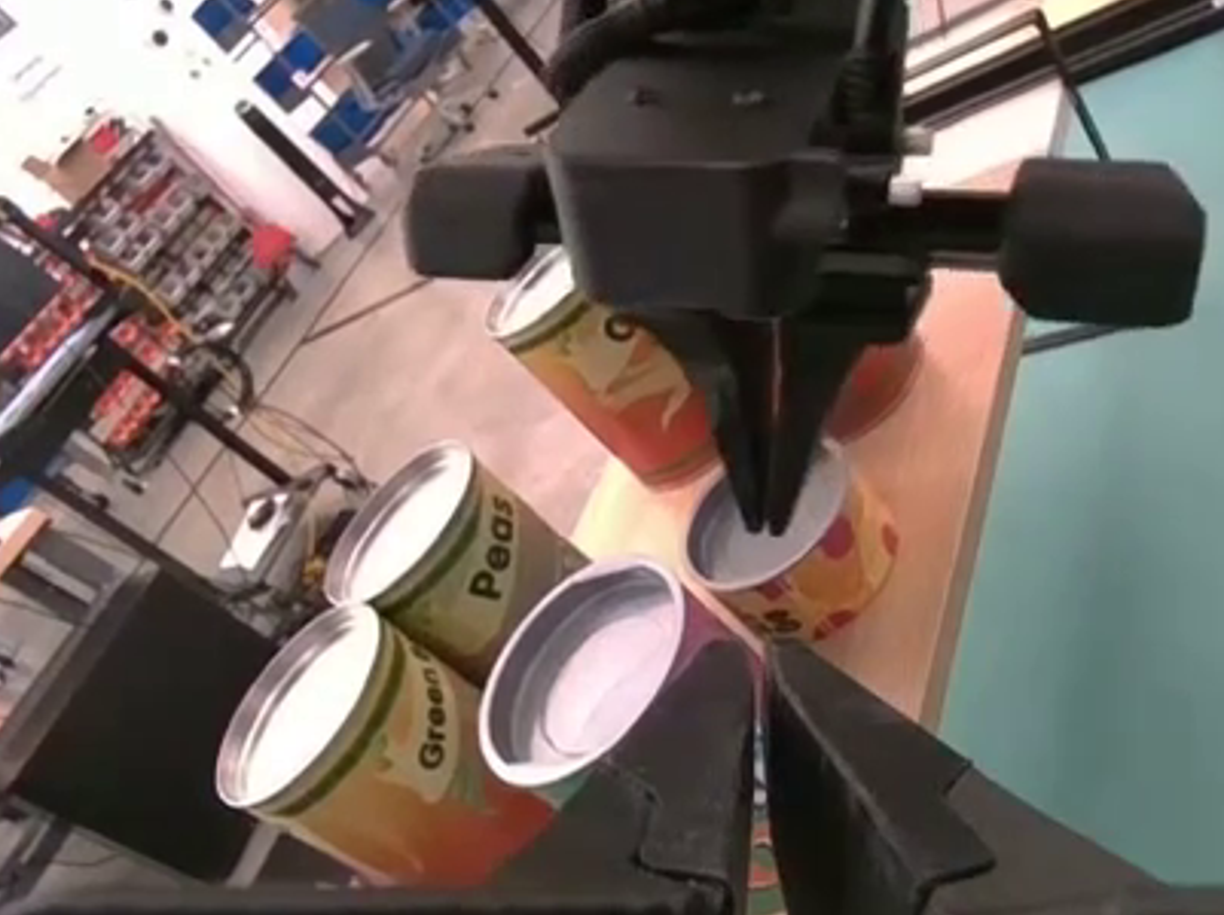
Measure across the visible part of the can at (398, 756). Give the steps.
Real span: about 5.9 cm
Edges: (328, 851), (457, 677)
Span in pixels = sqrt((457 - 328)^2 + (851 - 677)^2) = 217 px
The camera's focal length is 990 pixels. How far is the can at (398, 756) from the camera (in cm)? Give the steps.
Distance from the camera = focal length * real span / span in pixels = 990 * 5.9 / 217 = 26.9 cm
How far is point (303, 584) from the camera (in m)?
3.17
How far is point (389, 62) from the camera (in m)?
5.38
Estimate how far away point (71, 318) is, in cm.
298.9
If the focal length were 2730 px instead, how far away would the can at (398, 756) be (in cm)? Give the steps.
Distance from the camera = focal length * real span / span in pixels = 2730 * 5.9 / 217 = 74.2 cm
